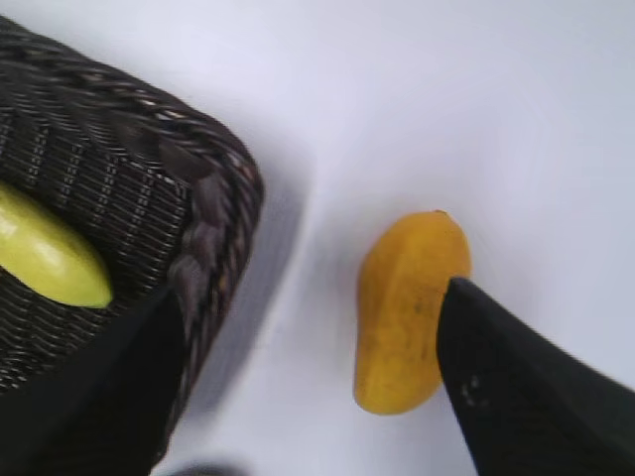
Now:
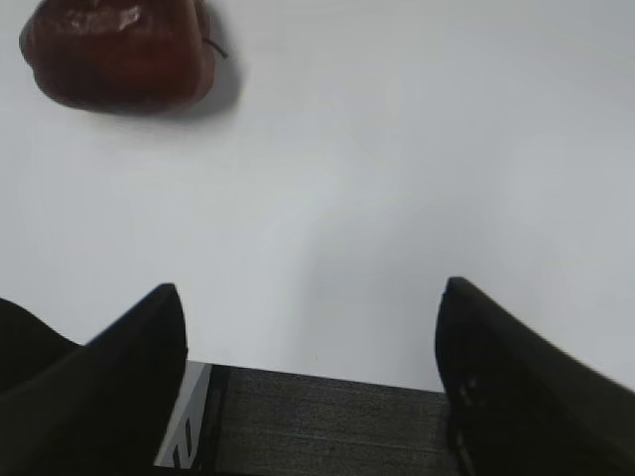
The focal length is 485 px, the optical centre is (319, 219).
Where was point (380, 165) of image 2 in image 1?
out of view
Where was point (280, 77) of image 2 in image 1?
out of view
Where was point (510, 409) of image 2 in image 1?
on the gripper
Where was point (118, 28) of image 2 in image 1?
out of view
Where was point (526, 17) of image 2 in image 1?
out of view
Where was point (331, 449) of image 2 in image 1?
out of view
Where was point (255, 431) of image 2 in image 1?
out of view
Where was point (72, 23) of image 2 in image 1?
out of view
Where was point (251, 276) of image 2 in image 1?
out of view
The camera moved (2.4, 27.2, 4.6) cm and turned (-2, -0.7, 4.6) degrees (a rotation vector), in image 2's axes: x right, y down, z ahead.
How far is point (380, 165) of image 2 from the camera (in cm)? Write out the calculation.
In image 1: out of view, so can't triangulate
Depth by eye ≈ 27.7 cm
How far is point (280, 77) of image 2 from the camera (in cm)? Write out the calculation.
In image 1: out of view, so can't triangulate
Depth by eye ≈ 26.8 cm
